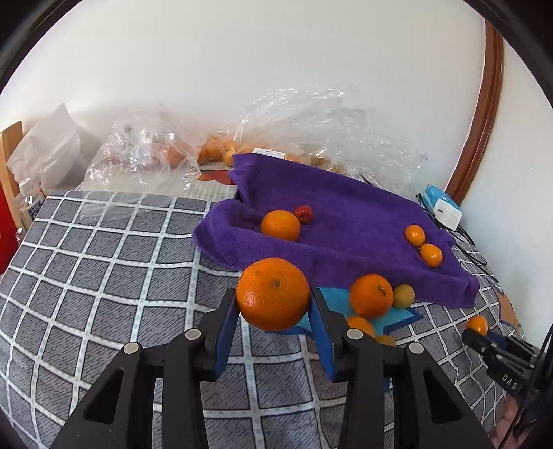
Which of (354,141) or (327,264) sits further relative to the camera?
(354,141)

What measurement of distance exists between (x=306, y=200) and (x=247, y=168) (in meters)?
0.10

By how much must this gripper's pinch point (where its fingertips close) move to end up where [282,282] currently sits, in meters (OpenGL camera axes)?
(0.005, 0.014, 0.026)

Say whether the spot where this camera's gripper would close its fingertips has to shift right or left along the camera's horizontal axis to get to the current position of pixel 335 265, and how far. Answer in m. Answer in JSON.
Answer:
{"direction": "right", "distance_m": 0.054}

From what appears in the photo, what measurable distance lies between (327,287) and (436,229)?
252 mm

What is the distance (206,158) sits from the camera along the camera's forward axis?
1.143ft

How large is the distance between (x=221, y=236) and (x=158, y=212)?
0.10 metres

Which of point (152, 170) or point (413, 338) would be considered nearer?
point (413, 338)

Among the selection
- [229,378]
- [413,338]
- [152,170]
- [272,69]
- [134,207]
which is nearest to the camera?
[229,378]

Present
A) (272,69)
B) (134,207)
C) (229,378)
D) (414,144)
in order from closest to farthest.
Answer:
(229,378) < (134,207) < (272,69) < (414,144)

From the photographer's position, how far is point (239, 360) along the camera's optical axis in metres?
0.12

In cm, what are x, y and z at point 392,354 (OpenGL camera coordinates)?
(4.7, -4.5, -6.5)

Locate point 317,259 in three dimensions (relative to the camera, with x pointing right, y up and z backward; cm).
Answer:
(3.7, -1.6, -17.4)

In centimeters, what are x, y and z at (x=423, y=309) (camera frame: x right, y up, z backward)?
(17.4, -8.2, -19.2)

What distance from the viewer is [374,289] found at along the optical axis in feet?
0.53

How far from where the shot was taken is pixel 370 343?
6.7 cm

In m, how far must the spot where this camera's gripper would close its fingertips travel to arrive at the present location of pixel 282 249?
0.05

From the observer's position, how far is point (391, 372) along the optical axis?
60mm

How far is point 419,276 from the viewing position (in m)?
0.18

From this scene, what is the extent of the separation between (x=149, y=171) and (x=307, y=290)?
24.9cm

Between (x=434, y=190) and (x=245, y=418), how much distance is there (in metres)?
0.64

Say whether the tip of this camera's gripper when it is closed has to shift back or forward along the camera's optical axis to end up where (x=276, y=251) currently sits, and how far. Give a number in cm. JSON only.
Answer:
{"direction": "forward", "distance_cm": 4.2}

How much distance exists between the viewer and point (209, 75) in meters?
0.32

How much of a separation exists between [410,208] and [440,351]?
0.893ft

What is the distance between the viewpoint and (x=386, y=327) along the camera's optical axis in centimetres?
16.9

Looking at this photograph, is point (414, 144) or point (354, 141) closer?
point (354, 141)

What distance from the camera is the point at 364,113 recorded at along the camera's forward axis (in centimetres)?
38.6
